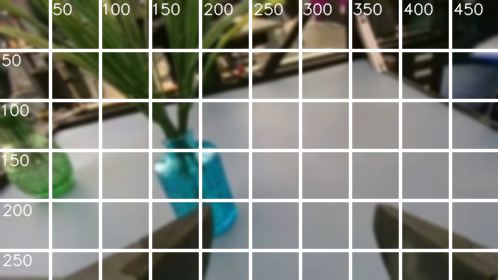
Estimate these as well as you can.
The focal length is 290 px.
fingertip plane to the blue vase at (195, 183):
15 centimeters
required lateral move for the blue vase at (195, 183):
Left
